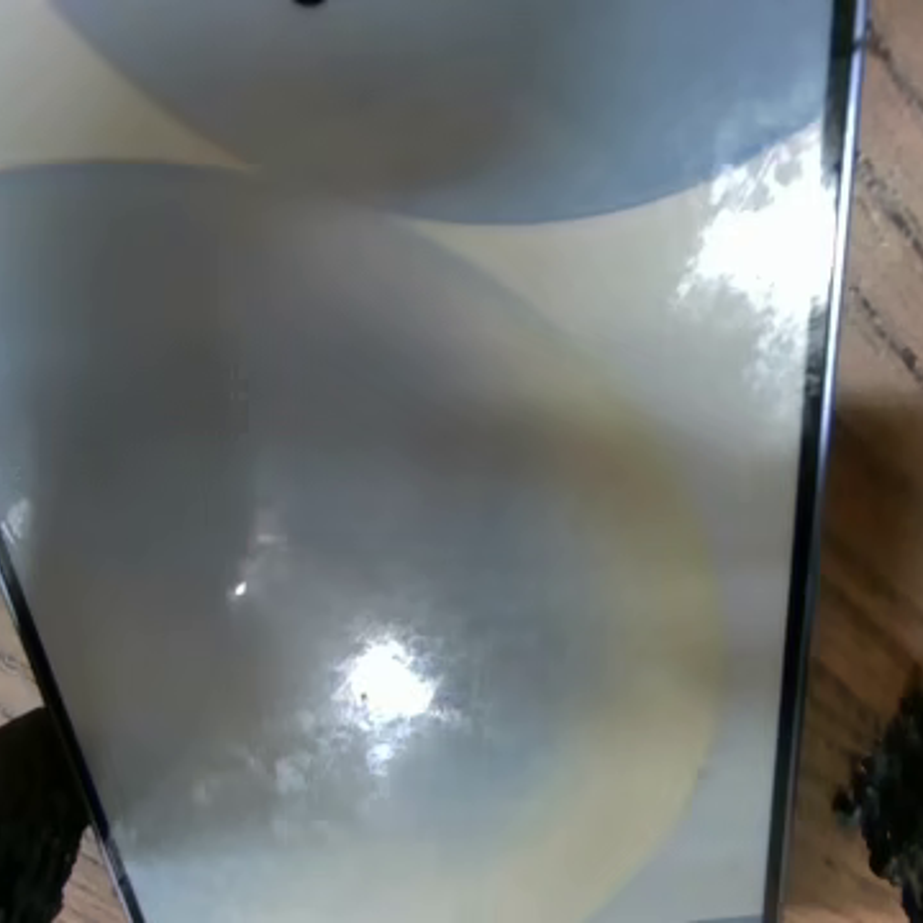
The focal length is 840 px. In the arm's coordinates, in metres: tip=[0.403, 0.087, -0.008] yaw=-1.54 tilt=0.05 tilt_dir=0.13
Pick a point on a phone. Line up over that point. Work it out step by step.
Phone: pixel (365, 267)
Where the gripper would land: (486, 757)
Offset right in the image ≈ -0.010 m
Offset up in the image ≈ 0.056 m
Image right, in the arm's axes = (cos(yaw), sin(yaw)) = (cos(-1.54), sin(-1.54)) = (0.031, -1.000)
Image up, in the arm's axes = (-sin(yaw), cos(yaw)) = (1.000, 0.031)
Move = offset right * image right + offset up * image up = -0.010 * (0.031, -1.000) + 0.056 * (1.000, 0.031) = (0.056, 0.012) m
Target = tip + move = (0.403, 0.087) + (0.056, 0.012) = (0.459, 0.099) m
Distance to move = sqrt(0.056^2 + 0.012^2) = 0.057 m
Lined up before moving (within 0.02 m)? 0.057 >= 0.02, so no
